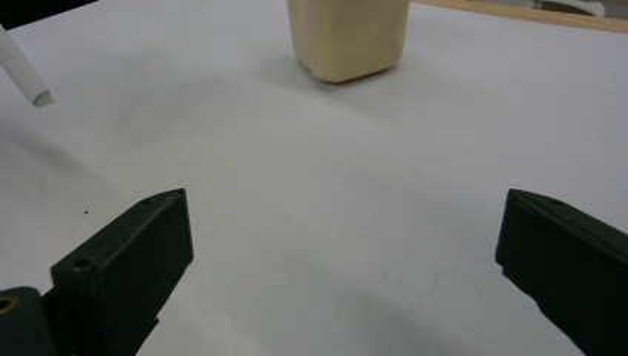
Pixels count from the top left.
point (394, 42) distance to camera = 25.5 cm.
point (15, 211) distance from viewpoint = 19.9 cm.
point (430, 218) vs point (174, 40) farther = Point (174, 40).
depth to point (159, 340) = 13.8 cm.
